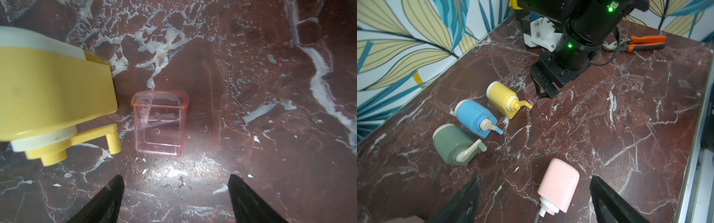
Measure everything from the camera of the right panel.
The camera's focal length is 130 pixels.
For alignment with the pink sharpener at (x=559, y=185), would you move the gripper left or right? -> Right.
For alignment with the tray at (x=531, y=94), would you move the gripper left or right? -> Left.
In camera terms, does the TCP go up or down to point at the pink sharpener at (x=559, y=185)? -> Down.
